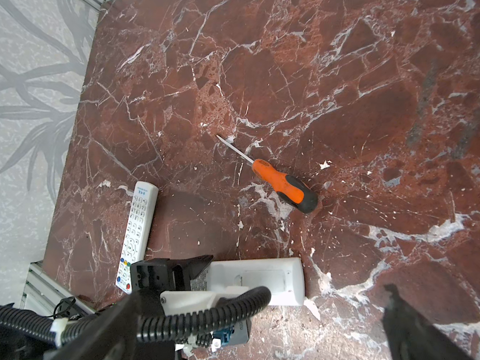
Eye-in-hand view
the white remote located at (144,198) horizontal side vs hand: left
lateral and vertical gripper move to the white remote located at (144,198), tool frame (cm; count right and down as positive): -20, 15
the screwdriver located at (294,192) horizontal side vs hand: right
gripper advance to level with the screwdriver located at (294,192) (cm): 18
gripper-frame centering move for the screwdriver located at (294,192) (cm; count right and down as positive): 5, 7
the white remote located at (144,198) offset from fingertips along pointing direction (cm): 30
